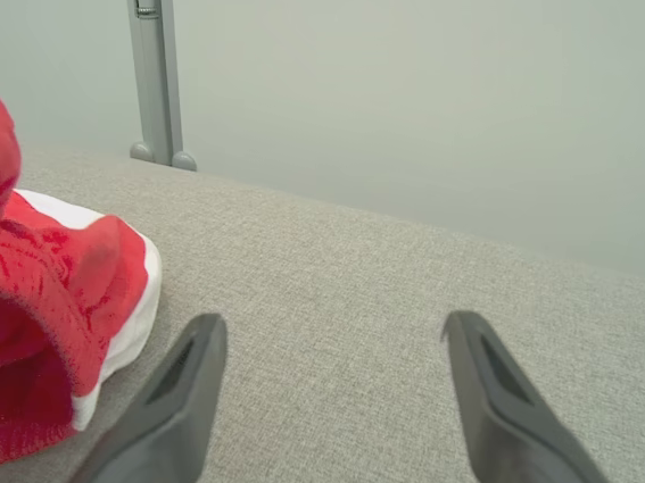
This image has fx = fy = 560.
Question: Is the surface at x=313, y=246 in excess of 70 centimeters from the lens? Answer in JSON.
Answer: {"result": false}

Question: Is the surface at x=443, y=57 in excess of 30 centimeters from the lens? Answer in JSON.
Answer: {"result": true}

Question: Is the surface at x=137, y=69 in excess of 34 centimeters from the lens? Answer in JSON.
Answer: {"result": true}

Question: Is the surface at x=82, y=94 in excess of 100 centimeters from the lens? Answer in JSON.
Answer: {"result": false}

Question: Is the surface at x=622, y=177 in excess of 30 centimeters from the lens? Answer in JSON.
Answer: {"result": true}

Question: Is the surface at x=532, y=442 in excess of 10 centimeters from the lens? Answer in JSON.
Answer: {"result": false}

